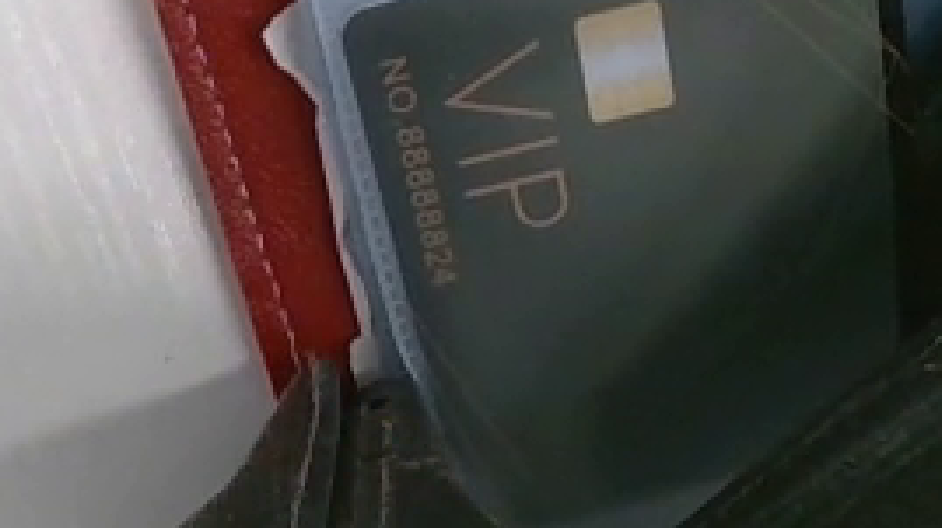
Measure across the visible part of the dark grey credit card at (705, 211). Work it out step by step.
Real span ≈ 5.2 cm
Edges: (401, 287), (890, 166)
Span in pixels = sqrt((890 - 401)^2 + (287 - 166)^2) = 504 px
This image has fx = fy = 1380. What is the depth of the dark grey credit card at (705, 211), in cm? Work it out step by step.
Distance = focal length * real span / span in pixels = 1380 * 5.2 / 504 = 14.2 cm
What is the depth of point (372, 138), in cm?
13.3
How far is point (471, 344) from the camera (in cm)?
14.2
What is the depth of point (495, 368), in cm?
14.4
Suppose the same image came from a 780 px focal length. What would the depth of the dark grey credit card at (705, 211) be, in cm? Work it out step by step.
Distance = focal length * real span / span in pixels = 780 * 5.2 / 504 = 8.0 cm
